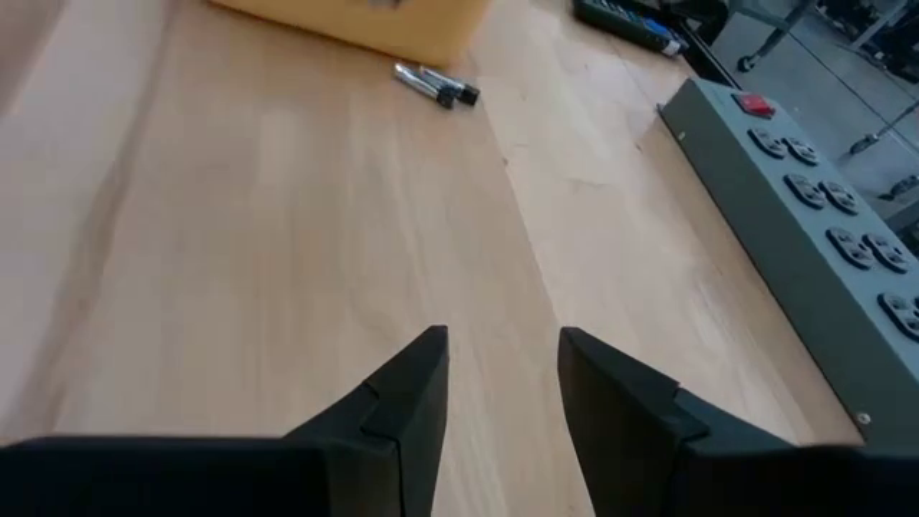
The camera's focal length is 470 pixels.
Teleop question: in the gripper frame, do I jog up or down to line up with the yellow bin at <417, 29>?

up

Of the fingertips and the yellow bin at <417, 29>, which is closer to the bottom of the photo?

the fingertips

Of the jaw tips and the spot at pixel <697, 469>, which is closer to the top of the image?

the jaw tips

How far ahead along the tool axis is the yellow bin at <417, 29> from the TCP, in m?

0.233

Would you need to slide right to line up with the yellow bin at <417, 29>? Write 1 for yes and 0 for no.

0

